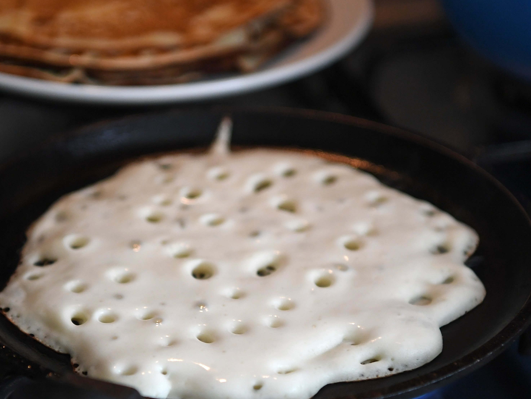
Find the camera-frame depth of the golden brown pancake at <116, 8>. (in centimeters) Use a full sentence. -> The estimated depth of the golden brown pancake at <116, 8> from the camera is 68.7cm.
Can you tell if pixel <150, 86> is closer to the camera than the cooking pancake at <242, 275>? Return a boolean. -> False
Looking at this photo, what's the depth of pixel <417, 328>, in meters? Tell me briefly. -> In this image, the depth of pixel <417, 328> is roughly 0.485m.
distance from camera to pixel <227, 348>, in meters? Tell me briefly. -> In this image, the depth of pixel <227, 348> is roughly 0.472m.
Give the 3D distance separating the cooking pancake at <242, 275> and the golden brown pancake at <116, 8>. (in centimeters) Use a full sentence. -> Measured in 3D, the distance from the cooking pancake at <242, 275> to the golden brown pancake at <116, 8> is 22.5cm.
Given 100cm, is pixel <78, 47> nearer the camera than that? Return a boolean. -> True
